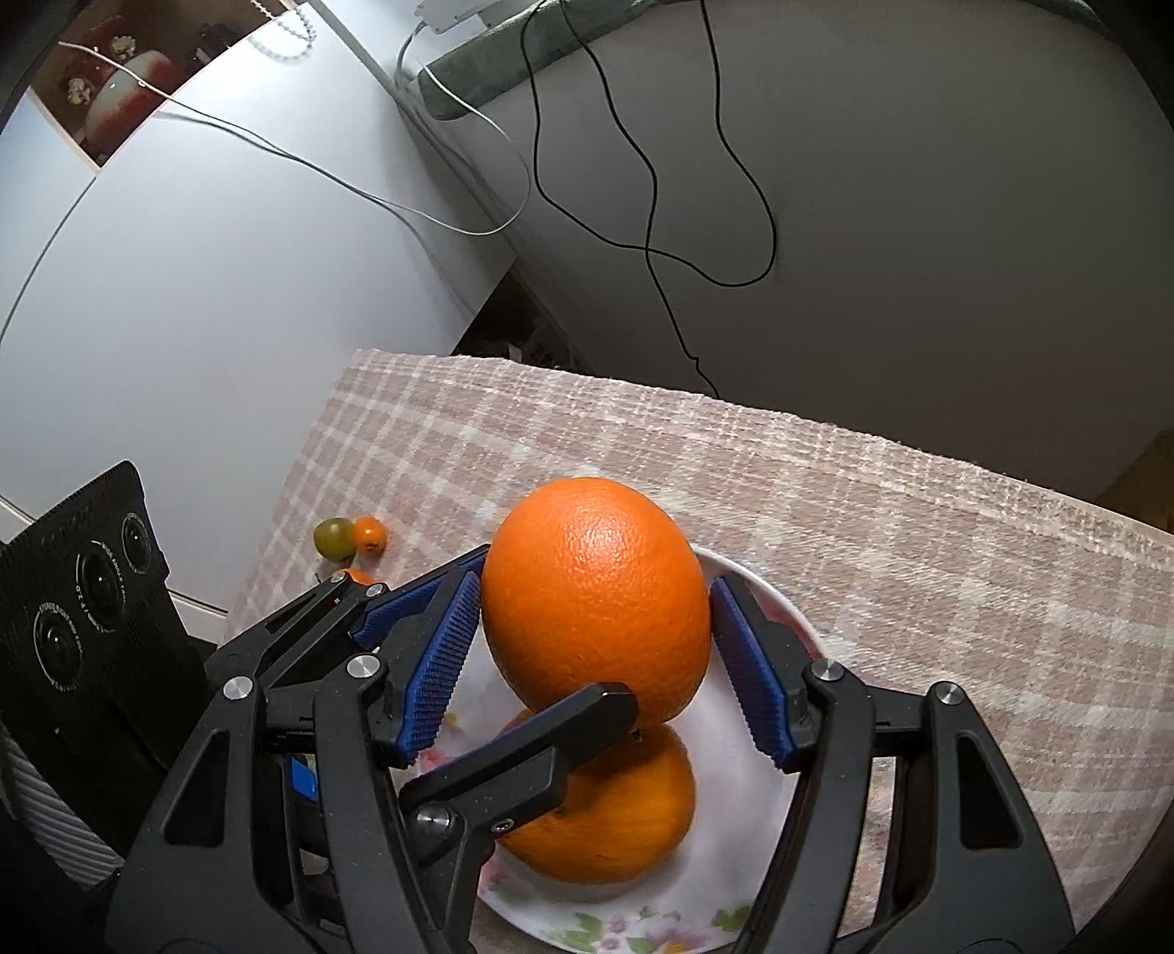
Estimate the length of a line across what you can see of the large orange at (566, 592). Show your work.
Actual size ≈ 5.9 cm
Edge pixels: (482, 579), (708, 616)
Size in the image = √((708 − 482)² + (616 − 579)²) = 229 px
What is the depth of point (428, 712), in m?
0.074
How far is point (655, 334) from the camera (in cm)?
64.5
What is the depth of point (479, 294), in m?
0.601
